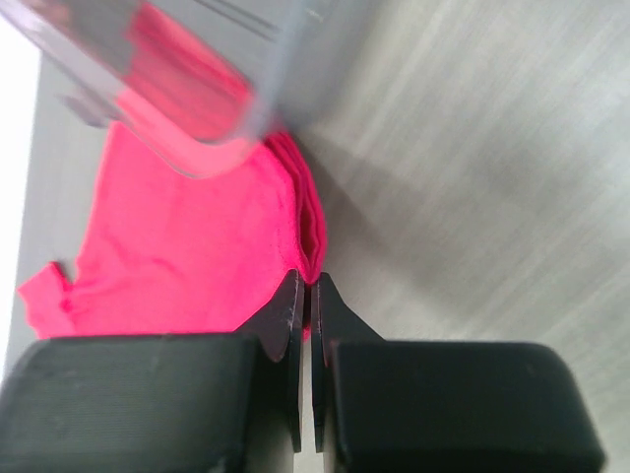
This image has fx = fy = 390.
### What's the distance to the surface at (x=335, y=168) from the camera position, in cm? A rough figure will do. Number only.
23

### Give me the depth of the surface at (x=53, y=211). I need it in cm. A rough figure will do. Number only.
47

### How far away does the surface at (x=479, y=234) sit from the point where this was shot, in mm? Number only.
188

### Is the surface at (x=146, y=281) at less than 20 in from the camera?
yes

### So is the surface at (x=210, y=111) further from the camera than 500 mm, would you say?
no

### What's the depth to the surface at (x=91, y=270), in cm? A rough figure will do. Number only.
43

